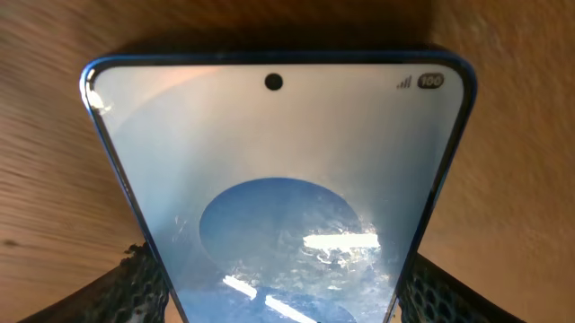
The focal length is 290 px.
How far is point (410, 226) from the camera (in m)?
0.07
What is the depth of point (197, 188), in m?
0.07
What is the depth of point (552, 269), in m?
0.14
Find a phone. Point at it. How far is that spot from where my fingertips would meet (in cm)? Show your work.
Where the fingertips would meet: pixel (285, 265), depth ≈ 9.5 cm
Phone: pixel (280, 151), depth ≈ 6.4 cm
Forward = object depth − fingertip depth = 6.4 − 9.5 = -3.1 cm
Right of the fingertips ≈ -0.1 cm
Down from the fingertips ≈ -3.6 cm
Distance = √(forward² + right² + down²) = √((-3.1)² + (-0.1)² + (-3.6)²) = 4.8 cm
